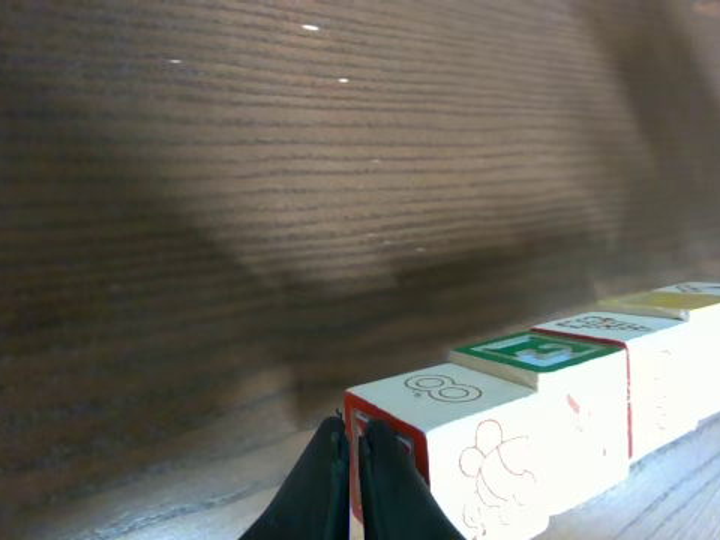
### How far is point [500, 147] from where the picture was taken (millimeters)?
191 millimeters

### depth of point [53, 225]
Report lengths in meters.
0.104 meters

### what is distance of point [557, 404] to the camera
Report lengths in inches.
4.0 inches

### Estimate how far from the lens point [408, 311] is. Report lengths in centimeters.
15.7 centimeters

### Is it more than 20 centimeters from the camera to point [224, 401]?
Nope

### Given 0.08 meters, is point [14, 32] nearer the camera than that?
Nope

